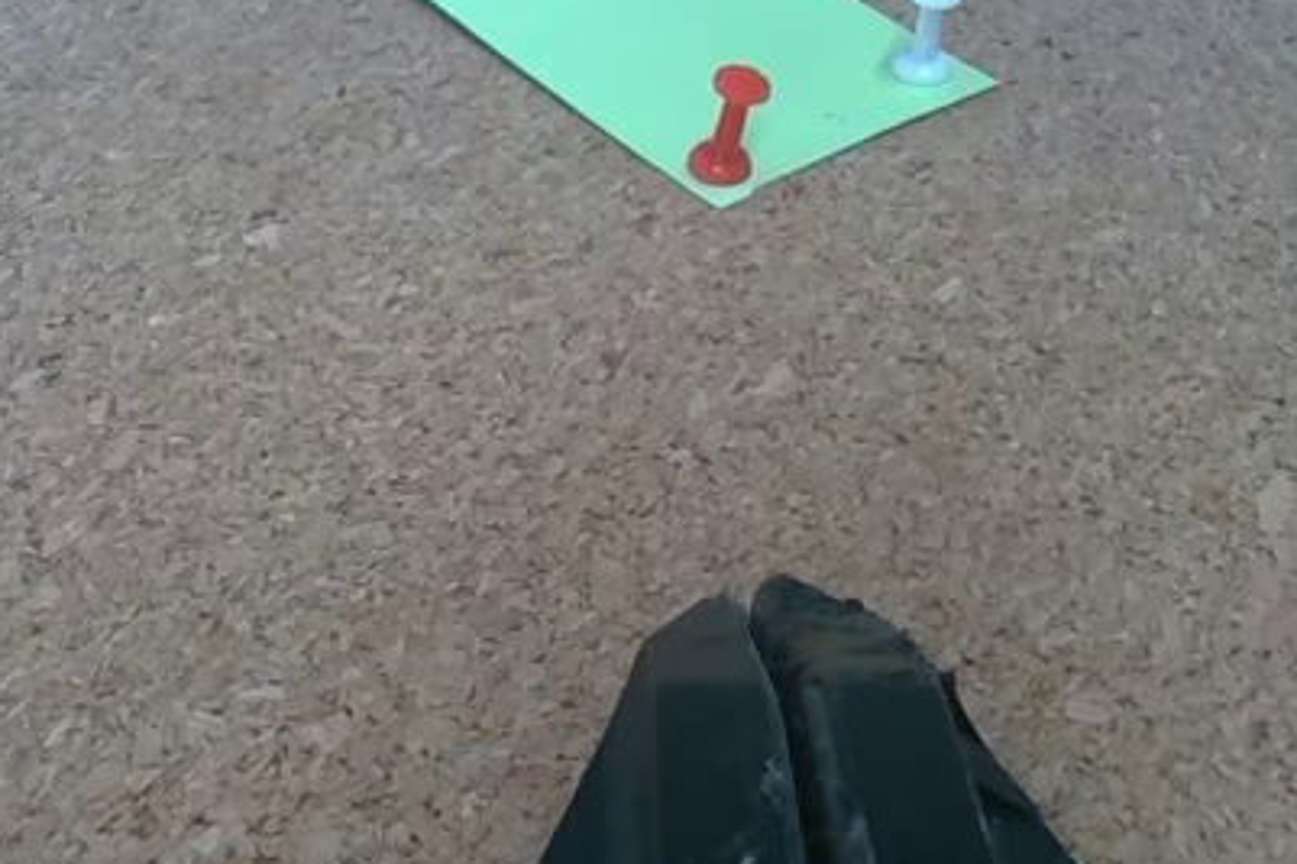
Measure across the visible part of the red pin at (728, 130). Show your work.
Actual size ≈ 1.4 cm
Endpoints: (715, 185), (744, 66)
Apparent size = √((744 − 715)² + (185 − 66)²) = 122 px
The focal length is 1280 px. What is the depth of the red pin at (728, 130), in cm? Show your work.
Distance from the camera = focal length × actual size / apparent size = 1280 × 1.4 / 122 = 14.7 cm
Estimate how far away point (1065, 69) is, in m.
0.172
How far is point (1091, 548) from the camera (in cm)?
11.6
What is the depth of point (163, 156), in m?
0.153
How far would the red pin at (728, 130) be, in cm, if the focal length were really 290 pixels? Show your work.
Distance from the camera = focal length × actual size / apparent size = 290 × 1.4 / 122 = 3.3 cm
